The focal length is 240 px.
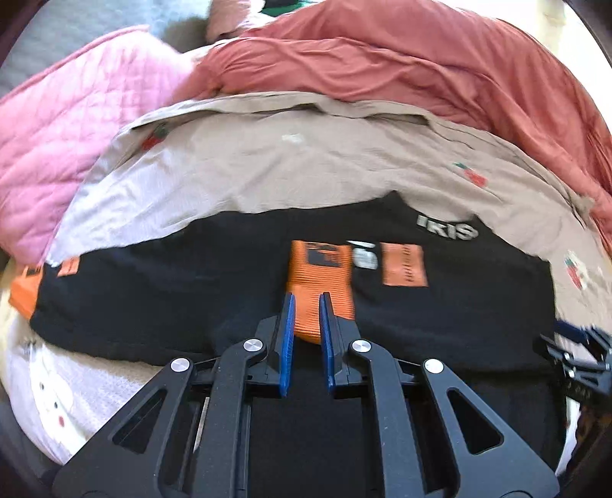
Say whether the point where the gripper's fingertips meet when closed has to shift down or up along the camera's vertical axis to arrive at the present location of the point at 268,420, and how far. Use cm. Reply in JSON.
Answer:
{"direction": "down", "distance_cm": 8.3}

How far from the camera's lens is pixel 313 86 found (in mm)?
386

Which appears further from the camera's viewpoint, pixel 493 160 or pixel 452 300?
pixel 493 160

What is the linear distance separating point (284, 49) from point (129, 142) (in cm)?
36.2

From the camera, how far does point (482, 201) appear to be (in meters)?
0.28

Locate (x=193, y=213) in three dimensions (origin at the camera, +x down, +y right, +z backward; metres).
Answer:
(-0.036, -0.129, -0.249)

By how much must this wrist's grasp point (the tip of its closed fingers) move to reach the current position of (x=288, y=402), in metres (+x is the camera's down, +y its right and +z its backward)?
(0.072, -0.011, -0.004)

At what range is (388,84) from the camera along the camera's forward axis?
15.25 inches

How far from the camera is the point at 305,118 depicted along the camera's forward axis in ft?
1.25

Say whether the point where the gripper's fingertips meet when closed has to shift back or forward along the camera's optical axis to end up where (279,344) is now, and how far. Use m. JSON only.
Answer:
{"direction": "back", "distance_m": 0.051}

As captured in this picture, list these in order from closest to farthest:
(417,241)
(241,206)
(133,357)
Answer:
(133,357), (417,241), (241,206)

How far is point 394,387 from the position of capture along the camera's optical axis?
5.6cm

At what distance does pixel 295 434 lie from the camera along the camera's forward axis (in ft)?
0.39

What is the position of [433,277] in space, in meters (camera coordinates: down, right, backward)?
(0.031, 0.123, -0.200)

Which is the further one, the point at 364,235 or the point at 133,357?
the point at 364,235

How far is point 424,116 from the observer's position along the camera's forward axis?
37.0 centimetres

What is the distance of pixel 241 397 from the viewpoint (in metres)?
0.05

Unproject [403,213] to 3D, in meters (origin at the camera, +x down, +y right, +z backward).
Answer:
(-0.034, 0.108, -0.243)

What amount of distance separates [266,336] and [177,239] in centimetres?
17.5

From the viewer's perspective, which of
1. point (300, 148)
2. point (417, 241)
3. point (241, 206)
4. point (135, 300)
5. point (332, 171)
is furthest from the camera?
point (300, 148)

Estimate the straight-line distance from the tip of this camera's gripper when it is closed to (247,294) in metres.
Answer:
0.07

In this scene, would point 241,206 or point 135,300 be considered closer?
point 135,300

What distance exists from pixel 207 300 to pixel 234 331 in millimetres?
37

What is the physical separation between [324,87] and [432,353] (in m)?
0.46

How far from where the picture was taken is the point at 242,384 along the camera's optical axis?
59 mm

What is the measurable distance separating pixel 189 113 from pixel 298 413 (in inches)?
17.27

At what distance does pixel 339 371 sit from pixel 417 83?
0.56 metres
